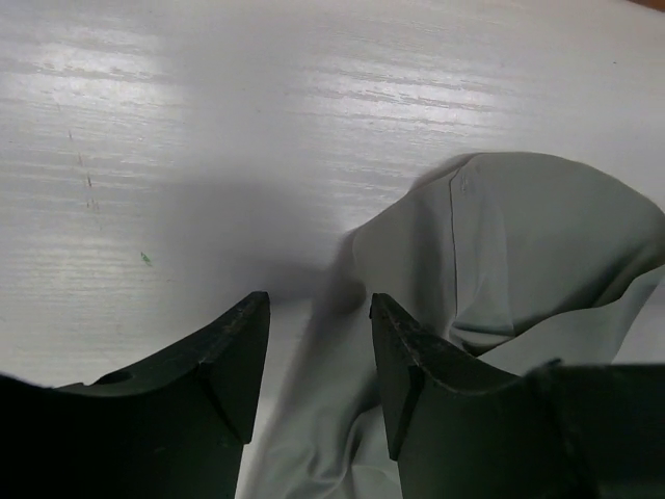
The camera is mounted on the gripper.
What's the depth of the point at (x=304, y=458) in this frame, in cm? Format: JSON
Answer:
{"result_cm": 18.7}
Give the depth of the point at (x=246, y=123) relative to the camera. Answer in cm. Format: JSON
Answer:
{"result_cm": 12.7}
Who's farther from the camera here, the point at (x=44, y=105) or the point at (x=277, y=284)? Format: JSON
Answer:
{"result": "point at (x=277, y=284)"}
